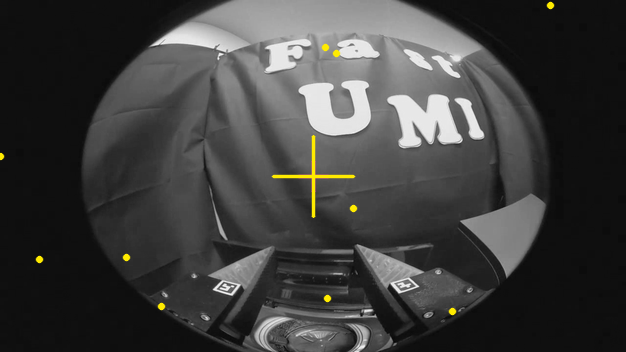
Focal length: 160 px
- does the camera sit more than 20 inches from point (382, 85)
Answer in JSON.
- {"answer": true}
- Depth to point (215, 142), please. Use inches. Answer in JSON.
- {"answer_in": 23.2}
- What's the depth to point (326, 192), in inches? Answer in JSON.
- {"answer_in": 26.6}
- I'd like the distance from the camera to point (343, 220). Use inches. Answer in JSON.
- {"answer_in": 26.8}
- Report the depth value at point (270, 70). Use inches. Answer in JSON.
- {"answer_in": 23.8}
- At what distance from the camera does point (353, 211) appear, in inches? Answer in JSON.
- {"answer_in": 26.8}
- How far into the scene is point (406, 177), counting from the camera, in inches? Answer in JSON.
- {"answer_in": 25.7}
